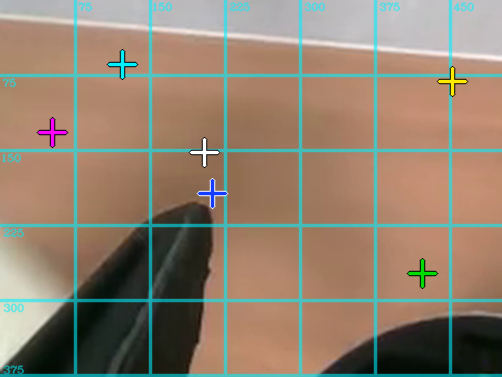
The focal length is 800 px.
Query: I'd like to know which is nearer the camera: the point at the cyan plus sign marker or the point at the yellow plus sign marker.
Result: point at the yellow plus sign marker
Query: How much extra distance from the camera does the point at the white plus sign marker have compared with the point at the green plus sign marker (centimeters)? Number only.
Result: 24.1
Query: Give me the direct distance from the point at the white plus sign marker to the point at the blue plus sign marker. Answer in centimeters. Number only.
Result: 9.6
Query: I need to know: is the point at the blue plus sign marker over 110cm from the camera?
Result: no
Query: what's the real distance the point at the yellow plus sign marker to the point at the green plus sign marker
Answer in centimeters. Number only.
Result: 23.3
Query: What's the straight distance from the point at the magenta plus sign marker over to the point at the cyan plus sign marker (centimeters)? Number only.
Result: 11.7
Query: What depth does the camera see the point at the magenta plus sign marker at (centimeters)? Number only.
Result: 96.5
